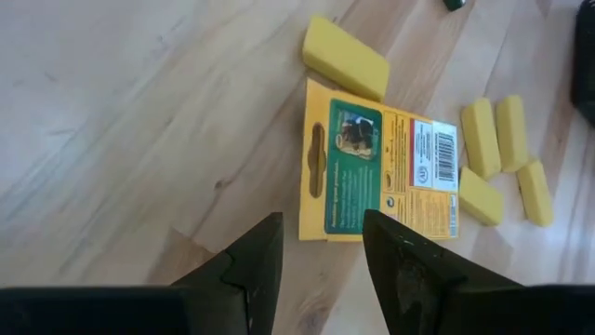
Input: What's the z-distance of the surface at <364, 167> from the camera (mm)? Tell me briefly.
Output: The camera sees the surface at <364, 167> at a depth of 152 mm.
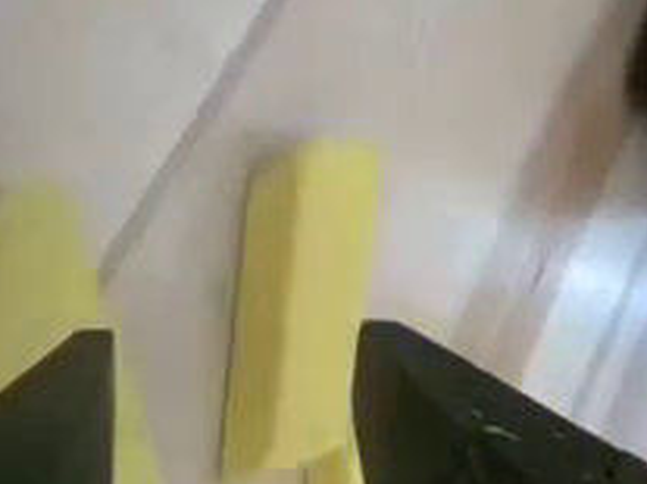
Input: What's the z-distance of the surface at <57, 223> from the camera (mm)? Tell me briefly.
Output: The camera sees the surface at <57, 223> at a depth of 127 mm.
